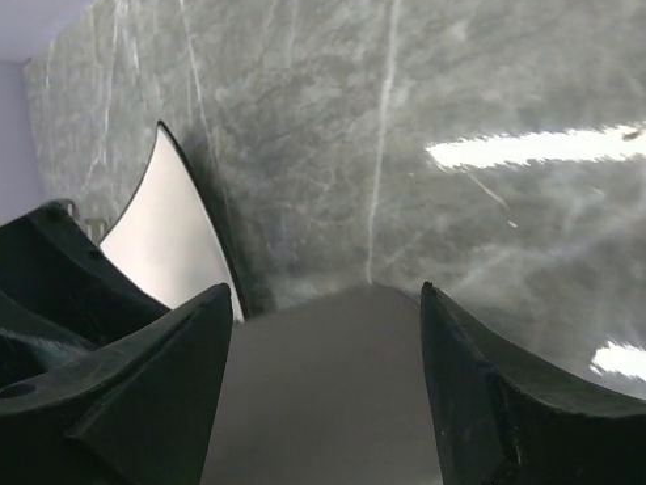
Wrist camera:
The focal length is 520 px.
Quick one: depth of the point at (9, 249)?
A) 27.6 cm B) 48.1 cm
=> A)
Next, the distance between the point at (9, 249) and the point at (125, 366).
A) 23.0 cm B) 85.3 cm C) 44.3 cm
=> A)
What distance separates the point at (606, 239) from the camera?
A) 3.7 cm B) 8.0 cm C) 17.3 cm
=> C)
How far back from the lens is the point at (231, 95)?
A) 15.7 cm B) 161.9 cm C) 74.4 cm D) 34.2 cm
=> D)
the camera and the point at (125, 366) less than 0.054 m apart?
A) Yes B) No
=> B)
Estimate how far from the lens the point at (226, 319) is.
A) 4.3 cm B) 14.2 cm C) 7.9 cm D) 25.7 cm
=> B)
